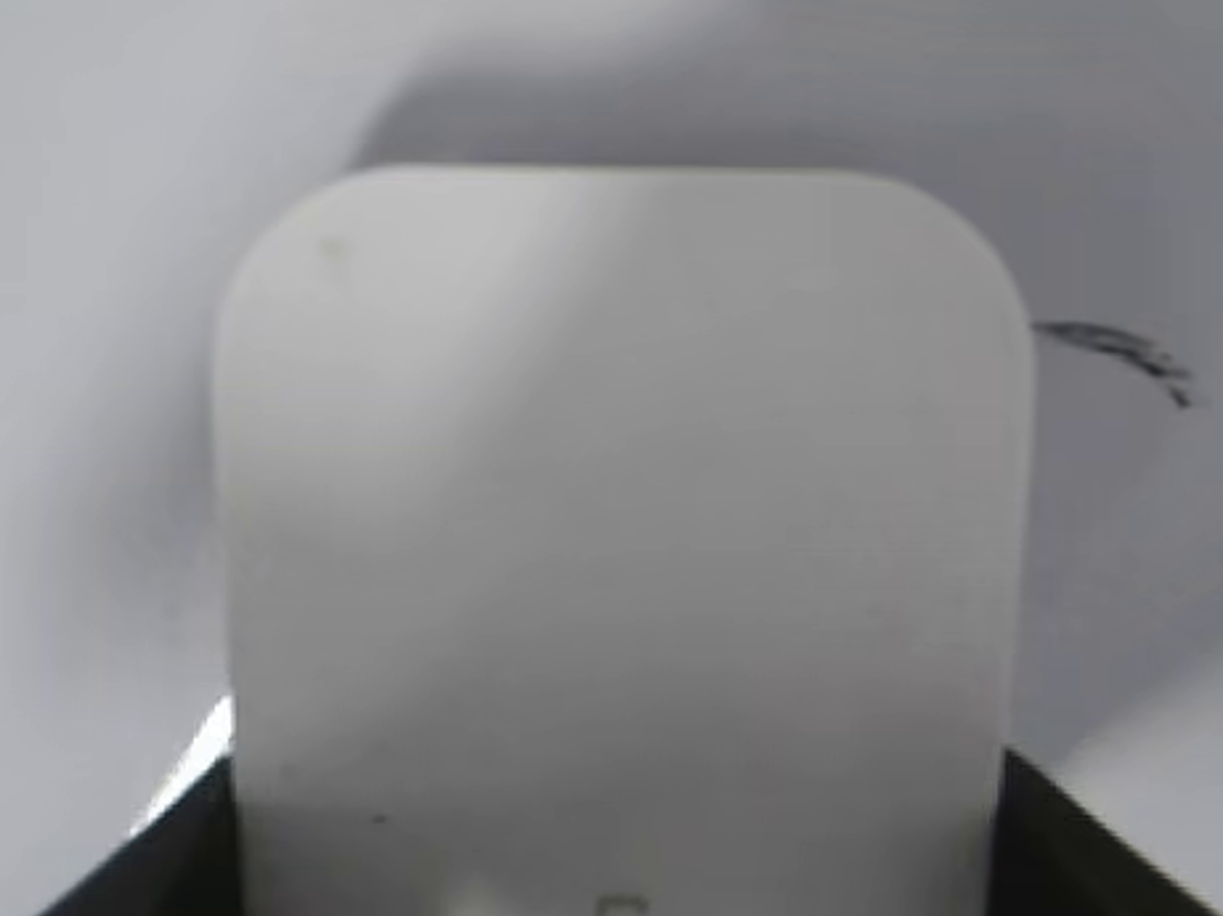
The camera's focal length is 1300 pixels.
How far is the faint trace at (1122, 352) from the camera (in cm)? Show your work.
Actual size ≈ 1.6 cm
Edge pixels: (1058, 319), (1195, 390)
Size in pixels = √((1195 − 1058)² + (390 − 319)²) = 154 px
Distance = focal length × actual size / size in pixels = 1300 × 1.6 / 154 = 13.5 cm
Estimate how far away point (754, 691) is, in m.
0.101
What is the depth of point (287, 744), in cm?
10.2
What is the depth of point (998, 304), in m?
0.097
